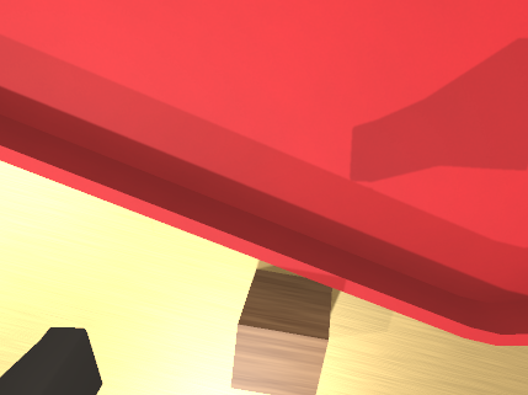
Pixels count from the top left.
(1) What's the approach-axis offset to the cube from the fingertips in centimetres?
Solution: Approx. 4.3 centimetres
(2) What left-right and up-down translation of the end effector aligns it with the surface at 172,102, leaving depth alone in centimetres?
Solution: Left 5.5 centimetres, up 4.1 centimetres
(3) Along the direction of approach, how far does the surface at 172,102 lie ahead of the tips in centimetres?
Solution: Approx. 7.6 centimetres
